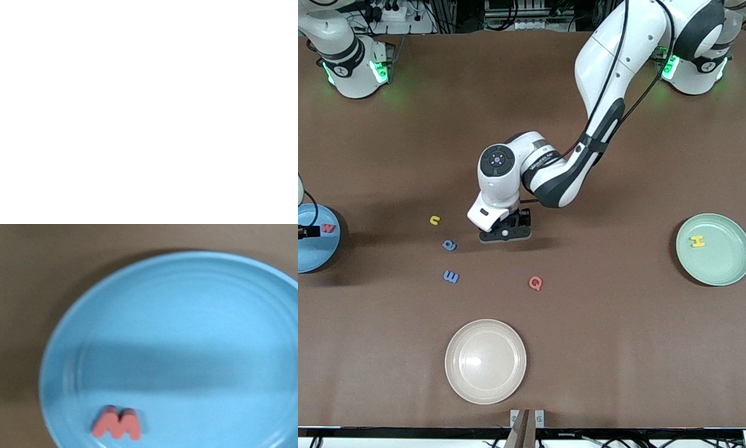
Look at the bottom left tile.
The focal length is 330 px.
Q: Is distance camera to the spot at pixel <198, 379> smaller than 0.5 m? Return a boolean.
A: true
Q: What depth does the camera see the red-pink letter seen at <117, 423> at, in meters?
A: 0.235 m
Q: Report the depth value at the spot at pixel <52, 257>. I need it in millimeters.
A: 196 mm
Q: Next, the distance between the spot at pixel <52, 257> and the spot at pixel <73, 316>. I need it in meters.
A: 0.039 m
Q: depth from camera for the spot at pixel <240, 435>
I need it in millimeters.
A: 245 mm
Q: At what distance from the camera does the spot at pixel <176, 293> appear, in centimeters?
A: 19.8 cm
